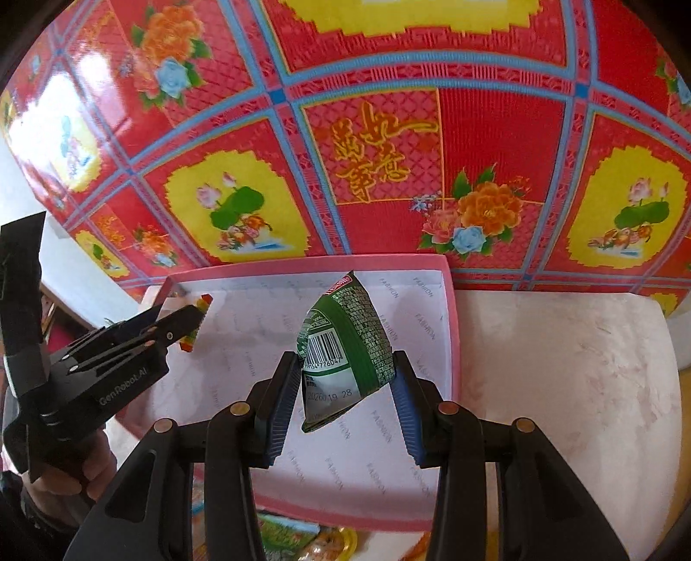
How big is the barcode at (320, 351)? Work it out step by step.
Real size: about 1.5 cm
Edges: (315, 334), (326, 369)
Size in the image = sqrt((326 - 315)^2 + (369 - 334)^2) = 37 px
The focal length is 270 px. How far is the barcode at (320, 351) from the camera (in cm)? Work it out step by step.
Distance = focal length * real size / size in the image = 270 * 1.5 / 37 = 10.9 cm
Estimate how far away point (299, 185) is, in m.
0.149
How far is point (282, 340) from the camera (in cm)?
20.3
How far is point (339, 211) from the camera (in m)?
0.162
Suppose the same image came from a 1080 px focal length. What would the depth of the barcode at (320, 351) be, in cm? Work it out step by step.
Distance = focal length * real size / size in the image = 1080 * 1.5 / 37 = 43.8 cm
